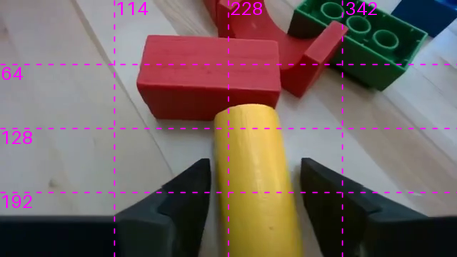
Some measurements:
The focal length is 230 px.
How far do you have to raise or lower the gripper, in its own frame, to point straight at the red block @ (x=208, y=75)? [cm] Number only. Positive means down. -4.3
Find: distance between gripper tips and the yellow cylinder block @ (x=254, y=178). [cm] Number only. 2.3
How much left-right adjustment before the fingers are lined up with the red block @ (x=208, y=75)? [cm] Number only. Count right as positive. -2.0
